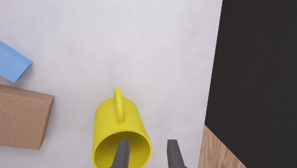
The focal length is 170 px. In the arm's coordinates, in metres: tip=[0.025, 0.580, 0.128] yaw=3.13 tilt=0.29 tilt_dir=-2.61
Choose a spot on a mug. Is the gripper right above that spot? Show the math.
Mug: pixel (113, 125)
Going straight down, the gripper lands at: (122, 74)
Error right in the image ≈ -0.023 m
Error up in the image ≈ -0.044 m
Image right, in the arm's axes = (cos(yaw), sin(yaw)) = (cos(3.13), sin(3.13)) = (-1.000, 0.012)
Image up, in the arm's axes = (-sin(yaw), cos(yaw)) = (-0.012, -1.000)
Move = error right · image right + error up · image up = -0.023 · (-1.000, 0.012) + (-0.044) · (-0.012, -1.000) = (0.024, 0.044) m
Goal = tip + move = (0.025, 0.580) + (0.024, 0.044) = (0.049, 0.624) m
Length of the move = √(0.024² + 0.044²) = 0.050 m
Lined up (within 0.02 m)? 0.050 ≥ 0.02, so no
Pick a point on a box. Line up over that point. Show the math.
Box: pixel (24, 117)
Going straight down, the gripper lands at: (122, 74)
Error right in the image ≈ -0.154 m
Error up in the image ≈ -0.049 m
Image right, in the arm's axes = (cos(yaw), sin(yaw)) = (cos(3.13), sin(3.13)) = (-1.000, 0.012)
Image up, in the arm's axes = (-sin(yaw), cos(yaw)) = (-0.012, -1.000)
Move = error right · image right + error up · image up = -0.154 · (-1.000, 0.012) + (-0.049) · (-0.012, -1.000) = (0.155, 0.047) m
Goal = tip + move = (0.025, 0.580) + (0.155, 0.047) = (0.180, 0.627) m
Length of the move = √(0.155² + 0.047²) = 0.162 m
Already lined up (within 0.02 m)? 0.162 ≥ 0.02, so no
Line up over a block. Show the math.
Block: pixel (12, 63)
Going straight down, the gripper lands at: (122, 74)
Error right in the image ≈ -0.152 m
Error up in the image ≈ 0.033 m
Image right, in the arm's axes = (cos(yaw), sin(yaw)) = (cos(3.13), sin(3.13)) = (-1.000, 0.012)
Image up, in the arm's axes = (-sin(yaw), cos(yaw)) = (-0.012, -1.000)
Move = error right · image right + error up · image up = -0.152 · (-1.000, 0.012) + 0.033 · (-0.012, -1.000) = (0.152, -0.035) m
Goal = tip + move = (0.025, 0.580) + (0.152, -0.035) = (0.177, 0.545) m
Length of the move = √(0.152² + (-0.035)²) = 0.156 m
Already lined up (within 0.02 m)? 0.156 ≥ 0.02, so no
